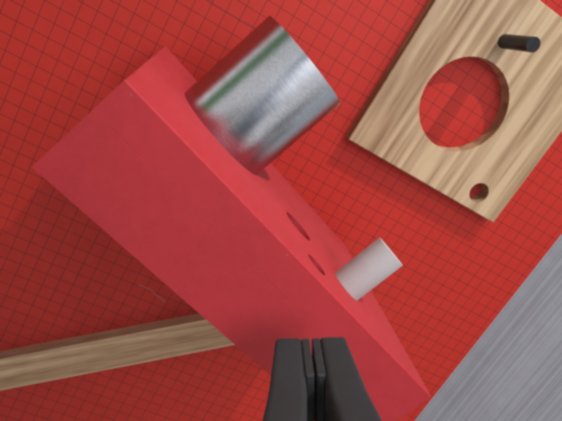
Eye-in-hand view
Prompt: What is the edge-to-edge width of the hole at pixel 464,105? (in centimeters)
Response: 5

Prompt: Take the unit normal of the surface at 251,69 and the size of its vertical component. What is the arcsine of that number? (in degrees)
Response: 52

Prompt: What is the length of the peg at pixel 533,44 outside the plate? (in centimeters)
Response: 3

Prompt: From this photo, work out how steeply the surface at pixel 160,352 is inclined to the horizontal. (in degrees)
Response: 0

